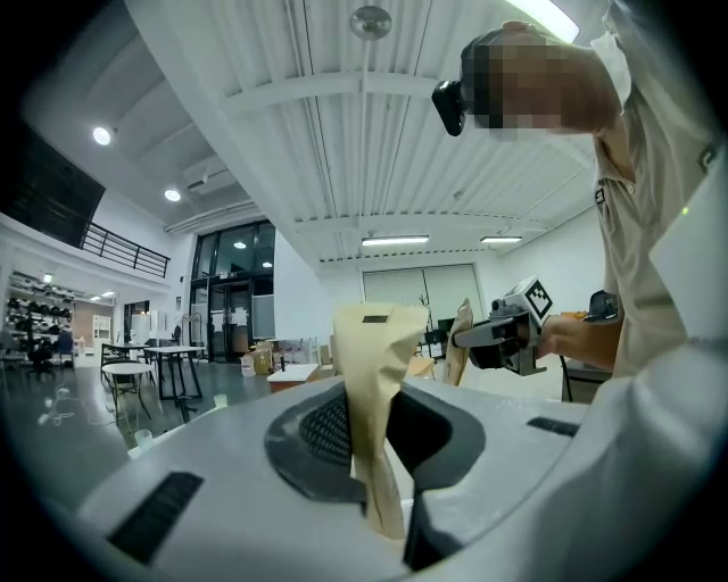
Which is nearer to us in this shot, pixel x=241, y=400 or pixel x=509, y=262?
pixel x=241, y=400
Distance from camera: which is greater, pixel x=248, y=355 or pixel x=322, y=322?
pixel x=322, y=322
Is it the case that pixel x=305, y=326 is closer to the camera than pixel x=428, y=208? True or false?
false
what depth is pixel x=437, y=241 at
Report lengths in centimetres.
400 centimeters
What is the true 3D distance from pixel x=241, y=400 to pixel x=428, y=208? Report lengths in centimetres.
402 centimeters
